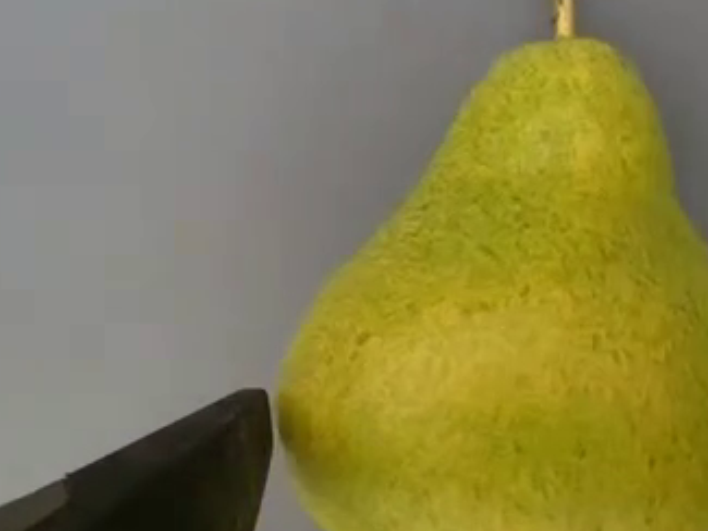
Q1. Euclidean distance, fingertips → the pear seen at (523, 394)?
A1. 0.018 m

